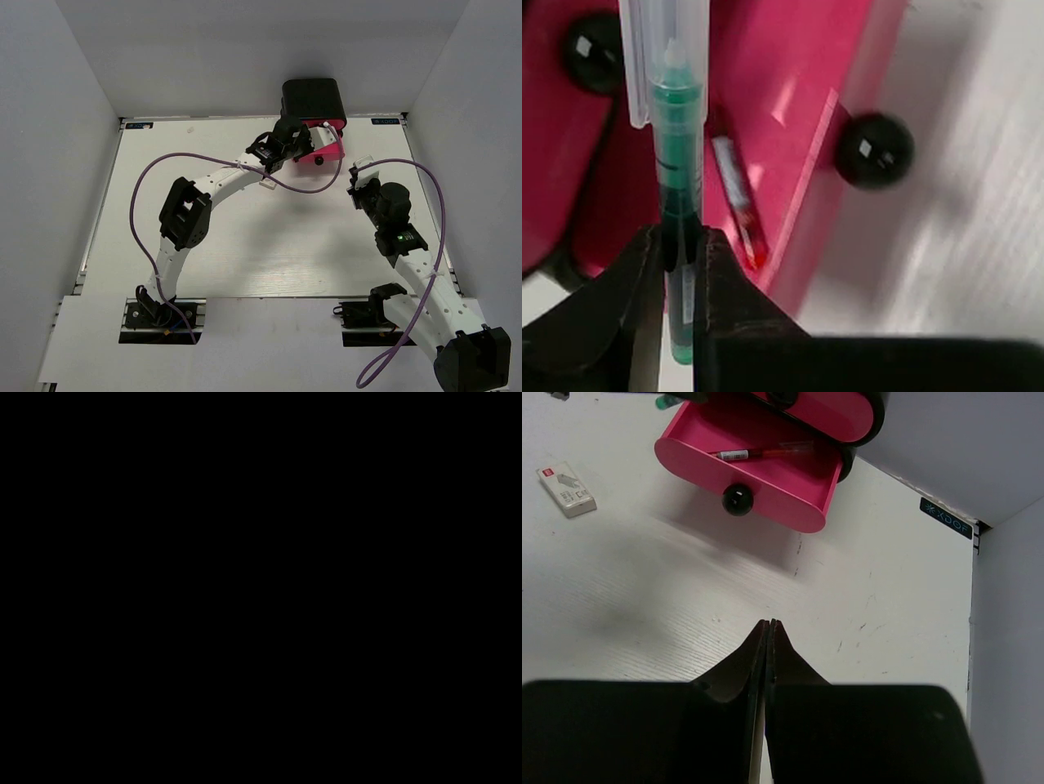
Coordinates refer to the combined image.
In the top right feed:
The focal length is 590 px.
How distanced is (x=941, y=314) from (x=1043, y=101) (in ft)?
0.357

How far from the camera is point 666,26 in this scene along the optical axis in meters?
0.107

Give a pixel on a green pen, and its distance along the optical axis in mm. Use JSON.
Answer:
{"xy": [674, 132], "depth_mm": 123}

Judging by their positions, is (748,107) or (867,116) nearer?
(867,116)

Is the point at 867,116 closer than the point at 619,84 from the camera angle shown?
No

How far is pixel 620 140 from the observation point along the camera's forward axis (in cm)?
27.0

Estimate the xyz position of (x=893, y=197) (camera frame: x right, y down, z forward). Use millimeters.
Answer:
(54, 0, 306)

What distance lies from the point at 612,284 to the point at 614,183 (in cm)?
17.7

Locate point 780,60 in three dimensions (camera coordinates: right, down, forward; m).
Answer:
(-0.001, -0.060, 0.263)

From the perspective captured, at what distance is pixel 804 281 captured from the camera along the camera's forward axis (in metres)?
0.245

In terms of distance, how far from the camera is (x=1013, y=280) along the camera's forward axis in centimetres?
27.9

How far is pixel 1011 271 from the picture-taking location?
0.280 meters

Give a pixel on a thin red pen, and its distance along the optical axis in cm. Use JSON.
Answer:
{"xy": [738, 204], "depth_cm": 25.3}

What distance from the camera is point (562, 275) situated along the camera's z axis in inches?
9.58

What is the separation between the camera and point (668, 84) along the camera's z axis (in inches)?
4.56

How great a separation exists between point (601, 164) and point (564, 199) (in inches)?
1.87

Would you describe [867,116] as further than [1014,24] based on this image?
No

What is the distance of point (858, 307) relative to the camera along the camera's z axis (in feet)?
1.000

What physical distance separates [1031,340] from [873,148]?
122mm
